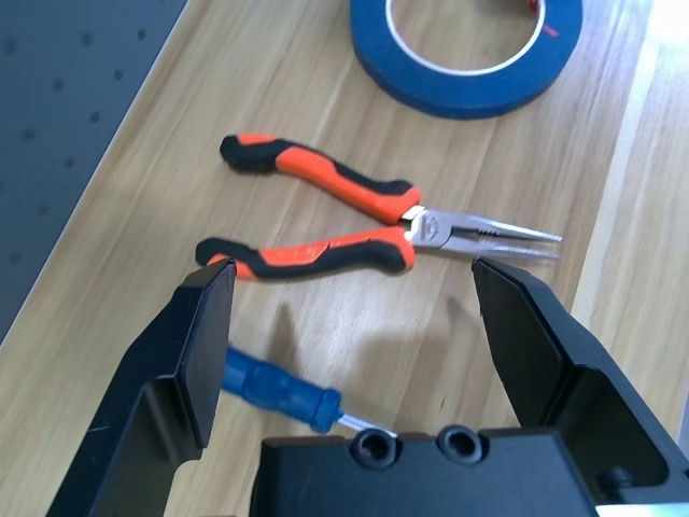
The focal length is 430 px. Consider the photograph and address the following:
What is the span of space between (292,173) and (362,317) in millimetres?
76

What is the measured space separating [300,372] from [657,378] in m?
0.15

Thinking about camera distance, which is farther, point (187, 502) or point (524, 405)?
point (187, 502)

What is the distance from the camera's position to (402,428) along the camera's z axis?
18.1 cm

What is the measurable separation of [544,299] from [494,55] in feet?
0.54

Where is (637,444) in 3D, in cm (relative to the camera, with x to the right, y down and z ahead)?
(4.9, 3.1, 7.1)

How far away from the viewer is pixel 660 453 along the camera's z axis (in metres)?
0.07

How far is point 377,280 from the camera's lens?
196 millimetres

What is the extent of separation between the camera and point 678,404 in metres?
0.17

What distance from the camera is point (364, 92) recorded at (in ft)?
0.72

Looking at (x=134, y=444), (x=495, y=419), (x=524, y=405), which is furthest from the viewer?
(x=495, y=419)

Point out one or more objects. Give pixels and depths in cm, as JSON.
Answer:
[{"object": "orange-and-black pliers", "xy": [347, 187], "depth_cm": 19.6}, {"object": "blue screwdriver", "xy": [282, 390], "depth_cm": 17.7}]

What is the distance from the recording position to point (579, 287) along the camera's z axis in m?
0.18

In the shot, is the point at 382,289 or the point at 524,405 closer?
the point at 524,405

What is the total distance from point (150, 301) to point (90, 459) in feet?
0.48

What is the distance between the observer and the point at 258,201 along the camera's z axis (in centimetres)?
20.8

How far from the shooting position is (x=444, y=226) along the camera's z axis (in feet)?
0.63

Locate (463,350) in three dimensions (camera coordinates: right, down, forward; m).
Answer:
(0.052, 0.039, 0.184)
